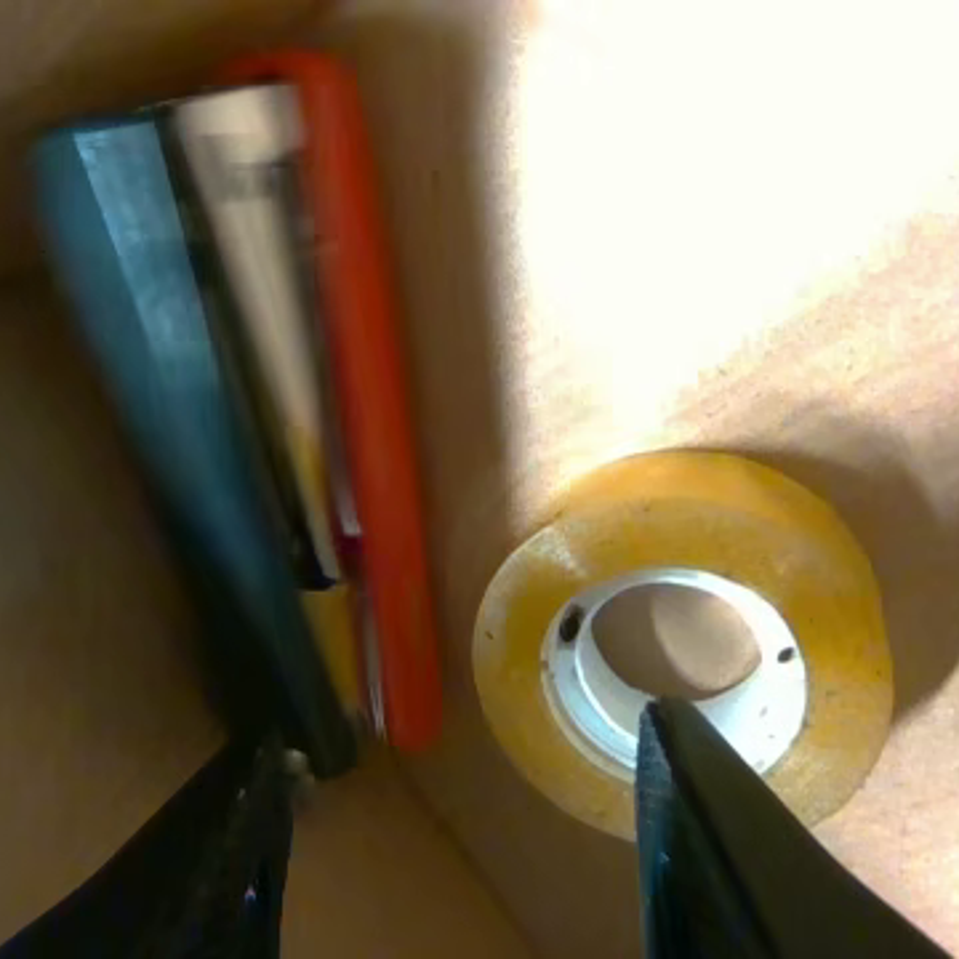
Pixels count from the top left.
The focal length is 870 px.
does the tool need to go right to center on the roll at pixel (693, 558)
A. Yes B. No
A
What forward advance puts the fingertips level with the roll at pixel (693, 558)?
0.026 m
